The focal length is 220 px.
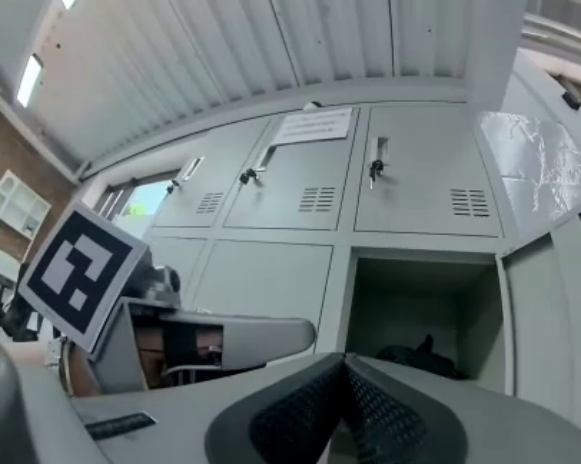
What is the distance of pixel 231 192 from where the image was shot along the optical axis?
1.749 ft

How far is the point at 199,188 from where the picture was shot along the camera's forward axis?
601 mm

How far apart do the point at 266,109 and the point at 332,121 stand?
1274 millimetres

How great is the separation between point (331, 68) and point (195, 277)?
161.4 cm

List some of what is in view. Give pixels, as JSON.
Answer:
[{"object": "umbrella", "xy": [425, 351]}]

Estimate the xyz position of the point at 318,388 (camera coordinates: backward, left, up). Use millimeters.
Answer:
(-78, -9, -66)

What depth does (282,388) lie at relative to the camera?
0.225ft

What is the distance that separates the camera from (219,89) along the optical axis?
5.644ft

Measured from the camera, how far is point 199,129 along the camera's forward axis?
1927 millimetres

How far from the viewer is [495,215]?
25.9 cm

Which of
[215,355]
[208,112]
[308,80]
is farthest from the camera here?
[208,112]

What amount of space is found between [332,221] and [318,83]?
61.51 inches

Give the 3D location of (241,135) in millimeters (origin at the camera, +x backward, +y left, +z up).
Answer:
(-679, 165, 306)

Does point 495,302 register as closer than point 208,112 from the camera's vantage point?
Yes

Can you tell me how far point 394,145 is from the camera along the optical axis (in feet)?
1.386

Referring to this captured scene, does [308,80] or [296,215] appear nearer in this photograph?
[296,215]

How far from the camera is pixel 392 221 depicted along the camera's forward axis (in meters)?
0.332

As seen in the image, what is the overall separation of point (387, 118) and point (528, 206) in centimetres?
41.5
